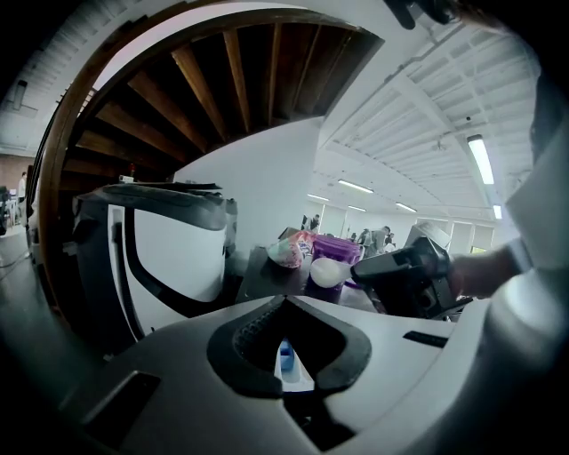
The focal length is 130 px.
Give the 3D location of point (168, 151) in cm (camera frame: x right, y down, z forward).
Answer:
(-115.5, -79.0, 100.3)

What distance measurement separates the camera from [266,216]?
5.500 feet

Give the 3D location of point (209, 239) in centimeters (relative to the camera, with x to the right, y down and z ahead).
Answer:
(-25.4, 3.5, 43.3)

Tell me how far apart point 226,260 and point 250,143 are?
1372 millimetres

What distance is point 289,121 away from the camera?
142.6cm

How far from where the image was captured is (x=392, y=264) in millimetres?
150

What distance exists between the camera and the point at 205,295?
17.14 inches

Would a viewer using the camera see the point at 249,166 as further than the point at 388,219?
No

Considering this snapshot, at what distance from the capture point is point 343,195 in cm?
417.9

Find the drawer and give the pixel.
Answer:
(286, 360)

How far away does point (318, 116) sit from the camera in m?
1.484

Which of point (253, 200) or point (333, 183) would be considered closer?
point (253, 200)

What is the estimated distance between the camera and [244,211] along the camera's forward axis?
1.618 metres

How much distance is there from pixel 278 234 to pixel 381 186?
142.22 inches

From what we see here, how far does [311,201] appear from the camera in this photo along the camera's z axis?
4.437 meters

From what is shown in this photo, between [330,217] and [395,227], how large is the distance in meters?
2.790

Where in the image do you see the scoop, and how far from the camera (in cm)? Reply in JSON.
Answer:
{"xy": [327, 271], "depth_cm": 17.8}

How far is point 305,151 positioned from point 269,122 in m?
0.574

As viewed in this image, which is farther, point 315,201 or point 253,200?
point 315,201
